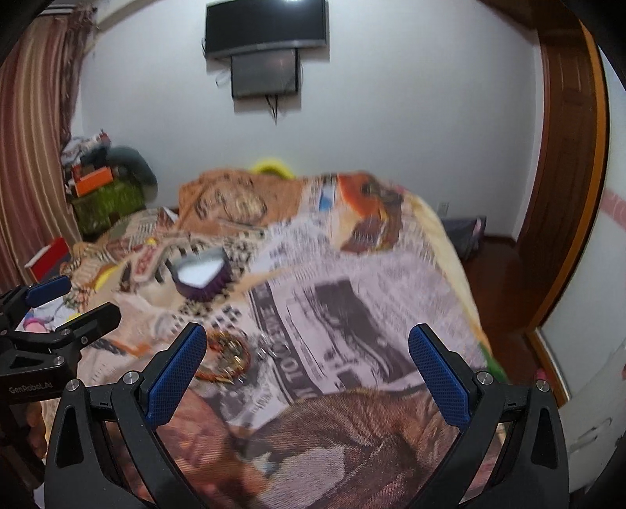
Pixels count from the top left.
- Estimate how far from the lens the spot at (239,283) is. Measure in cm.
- 37.3 cm
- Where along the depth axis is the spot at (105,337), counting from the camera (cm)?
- 24.7 cm
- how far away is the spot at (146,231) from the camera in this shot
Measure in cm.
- 93.9 cm
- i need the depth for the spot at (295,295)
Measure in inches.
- 12.1 in
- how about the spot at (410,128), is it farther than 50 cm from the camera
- yes
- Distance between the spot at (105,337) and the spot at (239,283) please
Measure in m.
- 0.235 m
